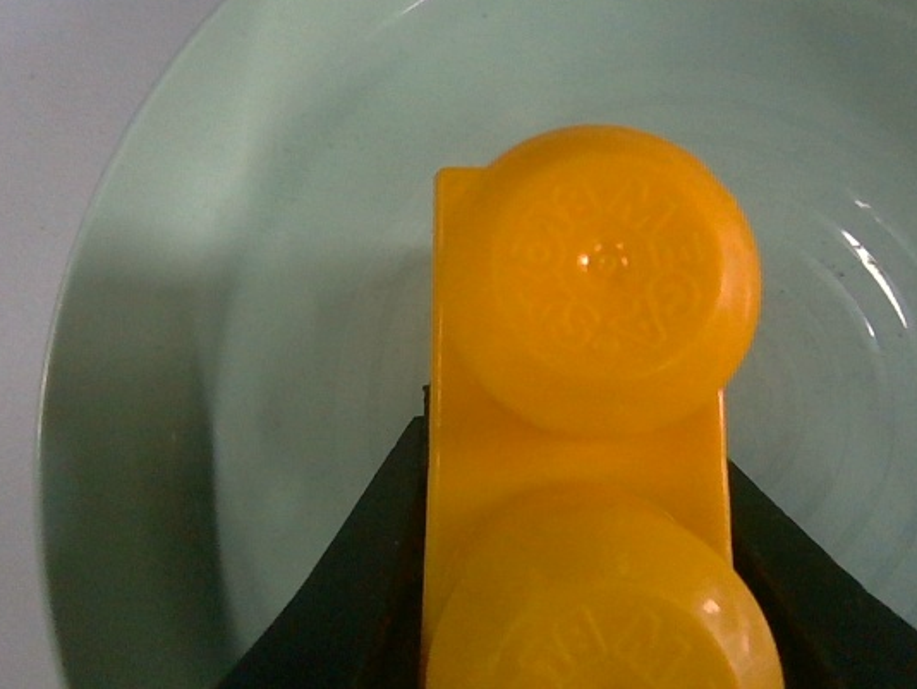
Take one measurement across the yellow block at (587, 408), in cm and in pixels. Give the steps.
True size ≈ 3.1 cm
Endpoints: (431, 408), (723, 408)
Size in the image = 723 − 431 = 292 px
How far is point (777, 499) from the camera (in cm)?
10.0
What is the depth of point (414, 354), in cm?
10.4
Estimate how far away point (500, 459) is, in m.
0.07
